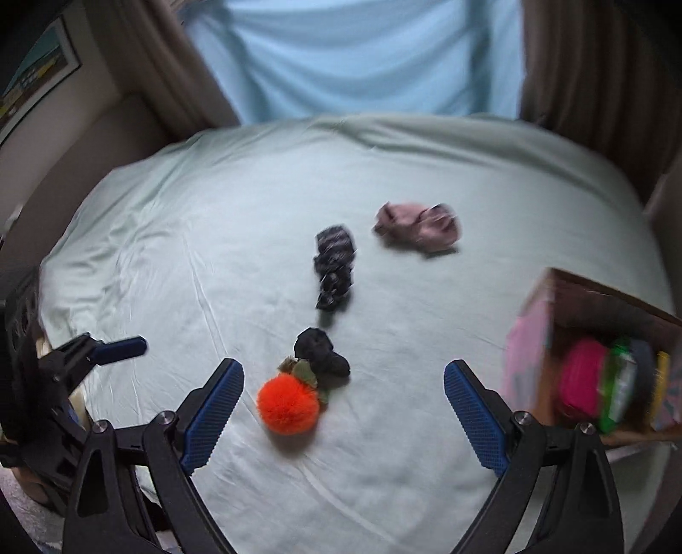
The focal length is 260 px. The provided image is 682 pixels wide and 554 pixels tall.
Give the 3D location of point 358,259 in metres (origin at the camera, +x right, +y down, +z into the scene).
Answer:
(0.024, -0.048, 0.396)

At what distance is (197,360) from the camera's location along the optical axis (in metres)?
0.365

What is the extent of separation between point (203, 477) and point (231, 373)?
323 mm

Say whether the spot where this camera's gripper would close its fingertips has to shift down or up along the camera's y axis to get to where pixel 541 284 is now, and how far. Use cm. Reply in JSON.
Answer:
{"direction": "up", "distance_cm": 4.5}

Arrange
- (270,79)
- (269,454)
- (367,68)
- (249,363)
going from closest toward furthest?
(269,454), (249,363), (367,68), (270,79)

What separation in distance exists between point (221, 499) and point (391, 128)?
0.780 meters

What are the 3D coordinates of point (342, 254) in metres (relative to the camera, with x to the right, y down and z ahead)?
(0.000, -0.053, 0.369)

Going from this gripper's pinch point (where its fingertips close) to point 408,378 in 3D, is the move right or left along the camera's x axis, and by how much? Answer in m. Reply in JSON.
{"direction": "right", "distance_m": 0.077}

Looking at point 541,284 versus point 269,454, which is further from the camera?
point 269,454

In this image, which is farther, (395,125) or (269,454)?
(395,125)

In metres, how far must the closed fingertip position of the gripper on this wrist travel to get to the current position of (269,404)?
0.171

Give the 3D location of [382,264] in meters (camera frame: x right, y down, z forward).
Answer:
(0.059, -0.040, 0.383)

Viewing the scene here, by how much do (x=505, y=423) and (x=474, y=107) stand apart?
38.68 inches

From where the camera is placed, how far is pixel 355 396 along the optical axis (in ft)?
0.973

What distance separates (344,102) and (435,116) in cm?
49.2

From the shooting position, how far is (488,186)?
1.343 feet

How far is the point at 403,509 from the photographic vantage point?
0.210 metres

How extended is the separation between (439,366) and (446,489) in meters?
0.152

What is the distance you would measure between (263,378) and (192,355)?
0.144 metres

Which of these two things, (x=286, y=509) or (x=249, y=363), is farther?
(x=249, y=363)

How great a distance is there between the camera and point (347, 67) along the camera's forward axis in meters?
0.672

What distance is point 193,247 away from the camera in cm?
50.4

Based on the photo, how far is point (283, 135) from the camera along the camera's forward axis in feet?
2.209

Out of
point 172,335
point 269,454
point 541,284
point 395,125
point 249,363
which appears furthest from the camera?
point 395,125

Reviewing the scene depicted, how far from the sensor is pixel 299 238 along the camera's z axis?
1.461ft

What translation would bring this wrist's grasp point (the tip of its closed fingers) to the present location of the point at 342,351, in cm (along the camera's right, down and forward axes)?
(-0.2, 4.1, 20.2)

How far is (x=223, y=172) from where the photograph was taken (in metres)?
0.648
